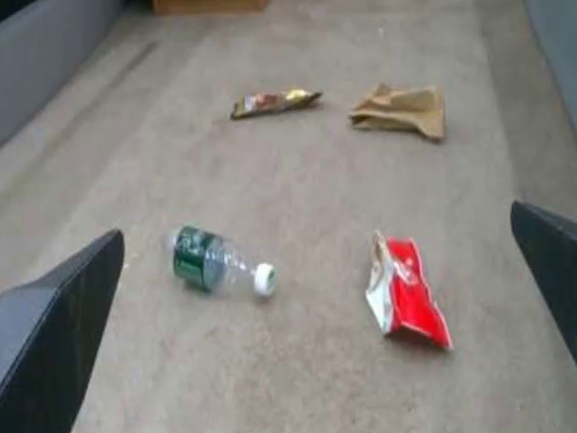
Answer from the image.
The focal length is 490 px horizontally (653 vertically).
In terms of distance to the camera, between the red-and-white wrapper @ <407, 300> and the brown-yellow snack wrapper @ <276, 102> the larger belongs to the brown-yellow snack wrapper.
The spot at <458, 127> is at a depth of 953 millimetres.
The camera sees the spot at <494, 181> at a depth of 822 millimetres.
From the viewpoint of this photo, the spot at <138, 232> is 832 millimetres away.
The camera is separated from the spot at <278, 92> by 1144 millimetres.
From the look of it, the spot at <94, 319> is 107 millimetres from the camera.
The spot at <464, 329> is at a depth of 621 millimetres.
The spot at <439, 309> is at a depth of 645 millimetres.
